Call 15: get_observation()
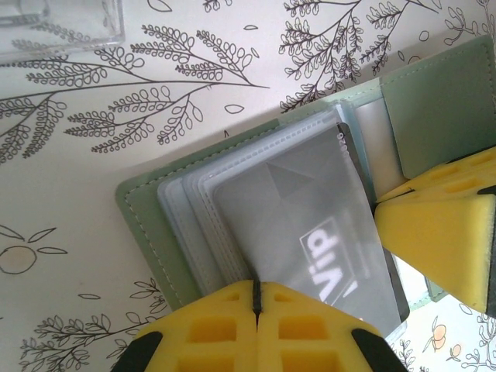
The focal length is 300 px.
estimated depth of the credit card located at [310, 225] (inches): 3.9
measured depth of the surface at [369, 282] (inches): 4.4
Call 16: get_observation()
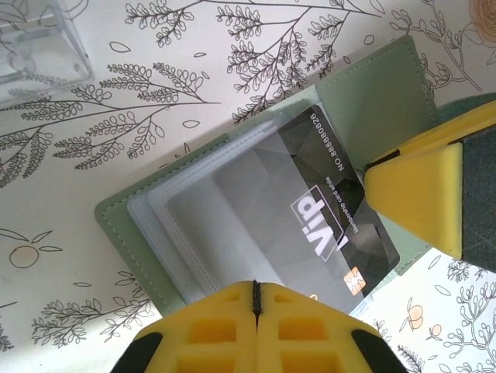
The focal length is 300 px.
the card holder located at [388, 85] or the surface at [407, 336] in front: card holder located at [388, 85]
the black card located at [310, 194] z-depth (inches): 4.9
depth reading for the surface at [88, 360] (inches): 4.5
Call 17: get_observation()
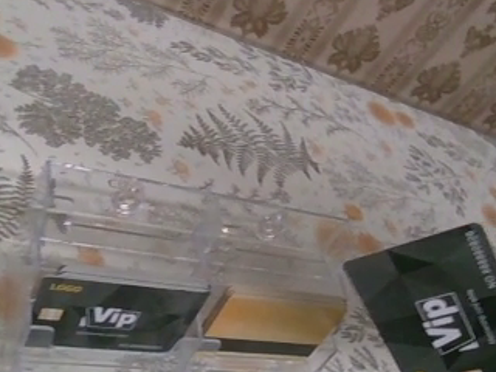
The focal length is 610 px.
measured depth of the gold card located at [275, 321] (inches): 14.2
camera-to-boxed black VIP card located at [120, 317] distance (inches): 12.4
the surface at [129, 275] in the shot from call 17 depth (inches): 11.9
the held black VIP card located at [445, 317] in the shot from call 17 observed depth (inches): 9.5
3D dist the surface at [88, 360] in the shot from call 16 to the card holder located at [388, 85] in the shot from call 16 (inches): 6.7
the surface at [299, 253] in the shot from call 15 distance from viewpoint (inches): 3.9
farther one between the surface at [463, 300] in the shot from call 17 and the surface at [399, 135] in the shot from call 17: surface at [399, 135] in the shot from call 17
